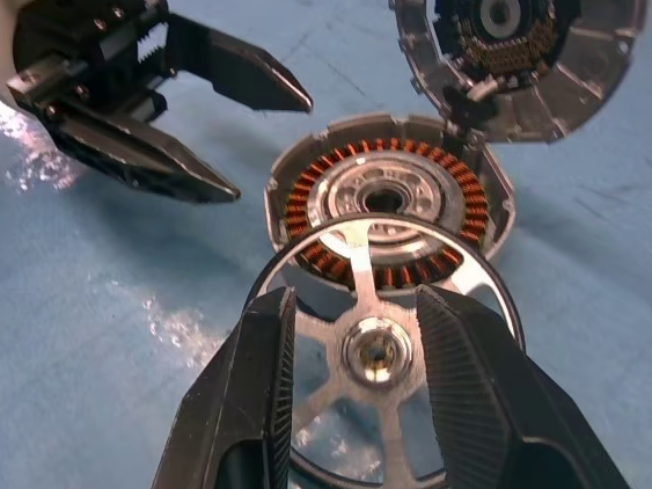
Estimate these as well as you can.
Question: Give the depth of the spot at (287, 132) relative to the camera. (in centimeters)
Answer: 25.2

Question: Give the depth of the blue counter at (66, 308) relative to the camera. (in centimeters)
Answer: 19.1

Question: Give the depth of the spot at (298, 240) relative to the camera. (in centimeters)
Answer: 16.5

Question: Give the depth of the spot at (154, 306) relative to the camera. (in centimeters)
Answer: 18.9

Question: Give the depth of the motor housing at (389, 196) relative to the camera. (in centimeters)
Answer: 18.6

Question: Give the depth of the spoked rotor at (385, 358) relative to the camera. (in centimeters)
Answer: 14.5

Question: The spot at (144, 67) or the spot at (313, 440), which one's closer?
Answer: spot at (313, 440)

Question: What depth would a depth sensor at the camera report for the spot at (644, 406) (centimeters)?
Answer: 15.6

